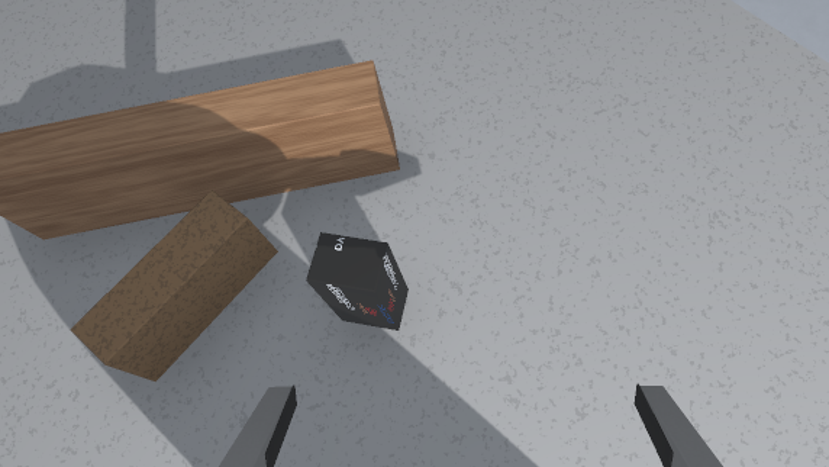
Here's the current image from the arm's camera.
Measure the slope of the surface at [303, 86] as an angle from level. 0 degrees
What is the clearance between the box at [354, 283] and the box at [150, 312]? 55 mm
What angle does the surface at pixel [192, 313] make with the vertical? 0 degrees
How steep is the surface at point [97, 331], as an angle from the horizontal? 0 degrees
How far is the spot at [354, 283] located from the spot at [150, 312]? 120 mm
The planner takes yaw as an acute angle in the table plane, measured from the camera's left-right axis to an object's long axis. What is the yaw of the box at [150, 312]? 50 degrees
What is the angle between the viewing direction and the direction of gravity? 25 degrees
